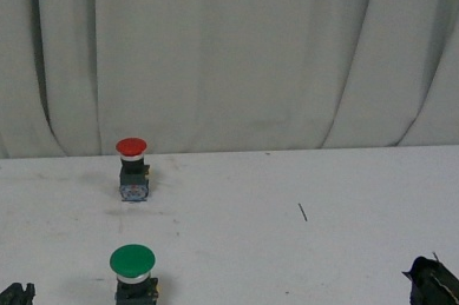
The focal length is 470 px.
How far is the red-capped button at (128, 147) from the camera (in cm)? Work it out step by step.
Physical size ≈ 3.8 cm
Edges: (116, 147), (146, 147)
Size in the image = 146 − 116 = 30 px
Depth = focal length × physical size ÷ size in the image = 470 × 3.8 ÷ 30 = 59.5 cm
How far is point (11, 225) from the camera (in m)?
0.569
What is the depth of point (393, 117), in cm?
67.4
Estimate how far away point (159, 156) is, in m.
0.707
